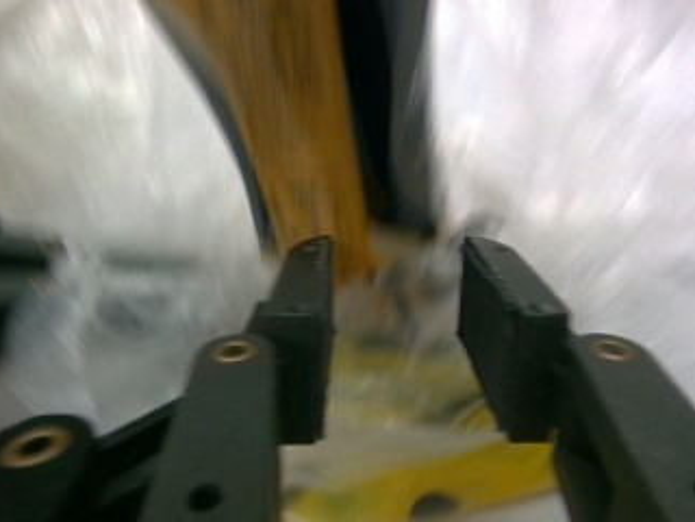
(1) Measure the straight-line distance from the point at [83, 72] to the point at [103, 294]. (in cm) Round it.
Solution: roughly 10 centimeters
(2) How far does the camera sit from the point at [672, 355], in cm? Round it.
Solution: roughly 13 centimeters
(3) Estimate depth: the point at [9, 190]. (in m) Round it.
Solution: roughly 0.18 meters
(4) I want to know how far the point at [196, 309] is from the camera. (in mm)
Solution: roughly 143 millimeters
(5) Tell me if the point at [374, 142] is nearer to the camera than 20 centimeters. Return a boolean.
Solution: true
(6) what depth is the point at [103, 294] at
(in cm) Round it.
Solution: roughly 14 centimeters
